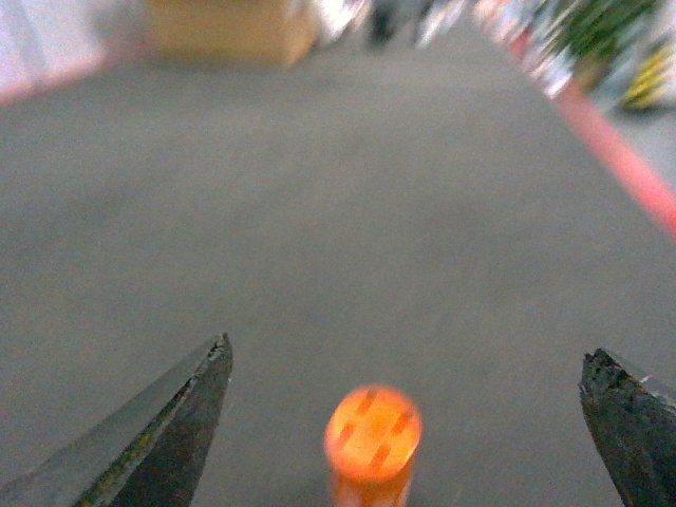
The point at (x=232, y=260): how much farther than the orange cap near (x=372, y=437)? -> 23.8 centimeters
The point at (x=600, y=277): how much farther than the point at (x=638, y=436)? -> 33.4 centimeters
The point at (x=471, y=170): how much farther than the point at (x=143, y=464)? -> 53.7 centimeters
Does the gap between the lens and the point at (x=557, y=116) exceed 200 centimeters? -> No
Please tell me the depth of the point at (x=55, y=424) as seen from the camera. -> 29.2 centimeters
what's the real distance the orange cap near (x=372, y=437) to the point at (x=471, y=170) -> 48.6 centimeters
Please determine how far apart the point at (x=232, y=260) and the point at (x=55, y=424) are. -> 20.3 centimeters
How far is it from the point at (x=557, y=116) over to the point at (x=638, y=436)? -> 82.7 centimeters
